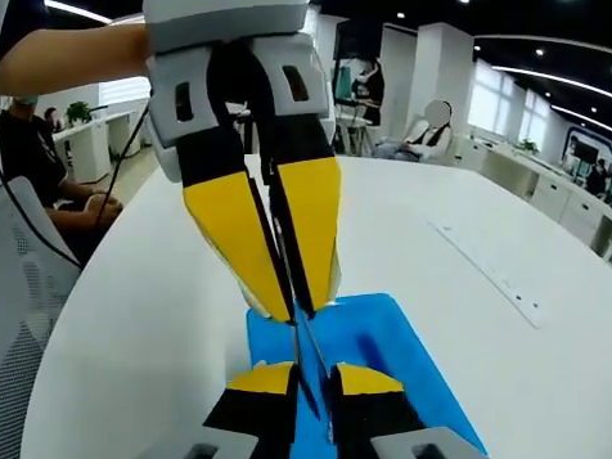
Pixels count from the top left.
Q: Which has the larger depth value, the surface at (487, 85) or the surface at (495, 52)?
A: Farther: the surface at (487, 85)
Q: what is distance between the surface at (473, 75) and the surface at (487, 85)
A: I get 0.45 m.
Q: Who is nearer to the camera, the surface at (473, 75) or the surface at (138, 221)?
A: The surface at (138, 221) is closest.
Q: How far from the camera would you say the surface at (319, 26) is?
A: 3.62 m from the camera.
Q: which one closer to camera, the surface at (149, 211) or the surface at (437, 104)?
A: I'd say the surface at (149, 211).
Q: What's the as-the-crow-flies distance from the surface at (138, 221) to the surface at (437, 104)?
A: Close to 2.64 m.
